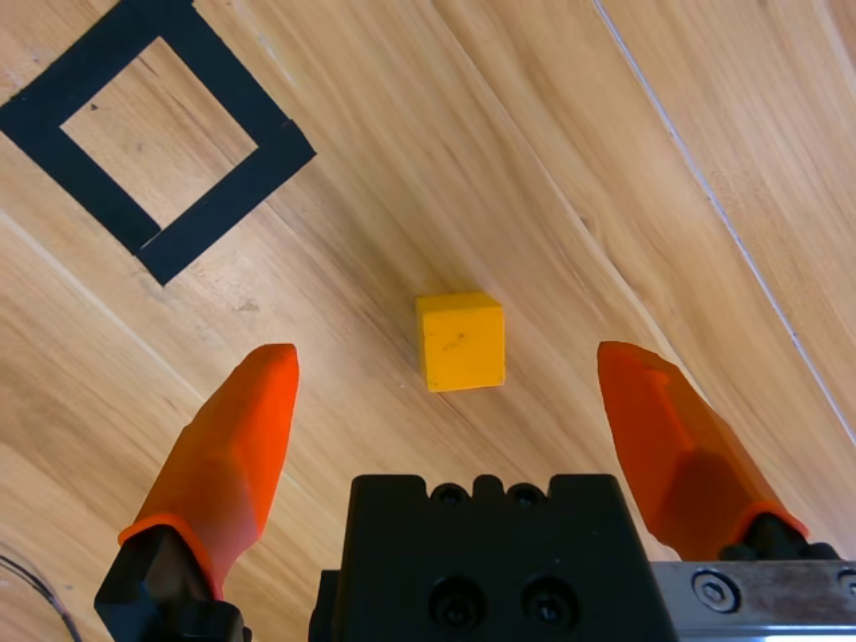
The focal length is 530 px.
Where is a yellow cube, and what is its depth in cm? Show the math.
Position in the image: (462, 327)
Edges: (420, 344), (503, 339)
Span in the image = sqrt((503 - 420)**2 + (344 - 339)**2) = 83 px
Actual span ~ 4.0 cm
Depth = focal length * actual span / span in the image = 530 * 4.0 / 83 = 25.5 cm
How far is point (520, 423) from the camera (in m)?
0.310
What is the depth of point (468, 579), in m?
0.067
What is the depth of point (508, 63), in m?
0.258
